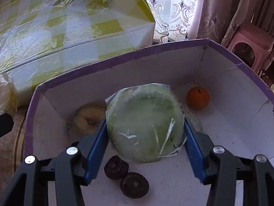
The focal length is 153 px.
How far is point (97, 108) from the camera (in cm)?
24.9
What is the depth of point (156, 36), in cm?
115.4
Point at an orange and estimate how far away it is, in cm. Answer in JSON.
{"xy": [198, 98], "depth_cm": 27.2}
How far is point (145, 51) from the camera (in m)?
0.23
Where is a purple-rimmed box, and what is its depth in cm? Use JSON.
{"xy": [246, 69], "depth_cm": 21.4}
